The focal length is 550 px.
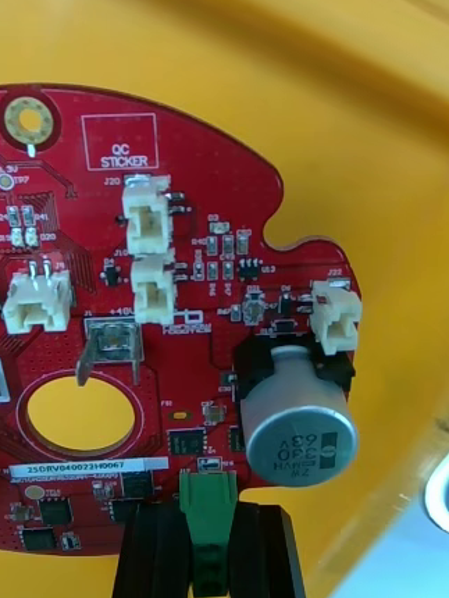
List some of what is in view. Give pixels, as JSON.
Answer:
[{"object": "red circuit board", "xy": [104, 295]}]

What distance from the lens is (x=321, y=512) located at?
0.743 ft

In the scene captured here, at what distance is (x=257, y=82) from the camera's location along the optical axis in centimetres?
18.4

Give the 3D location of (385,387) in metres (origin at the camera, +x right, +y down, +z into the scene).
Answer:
(0.062, 0.034, 0.212)

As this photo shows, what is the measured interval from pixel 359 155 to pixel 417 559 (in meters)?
0.26

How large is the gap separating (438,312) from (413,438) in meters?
0.04

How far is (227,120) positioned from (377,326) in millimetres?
105

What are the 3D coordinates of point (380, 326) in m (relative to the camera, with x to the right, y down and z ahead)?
(0.064, 0.011, 0.228)

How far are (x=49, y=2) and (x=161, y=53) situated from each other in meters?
0.04

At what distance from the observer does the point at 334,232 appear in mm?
215

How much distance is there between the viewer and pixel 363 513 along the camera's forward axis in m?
0.20

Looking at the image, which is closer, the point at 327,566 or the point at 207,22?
the point at 207,22

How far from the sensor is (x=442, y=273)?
0.20m

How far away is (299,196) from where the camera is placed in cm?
20.6

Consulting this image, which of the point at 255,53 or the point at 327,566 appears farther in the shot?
the point at 327,566

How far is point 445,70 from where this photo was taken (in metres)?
0.13

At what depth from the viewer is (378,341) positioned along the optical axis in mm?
226

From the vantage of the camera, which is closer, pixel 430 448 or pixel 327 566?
pixel 430 448
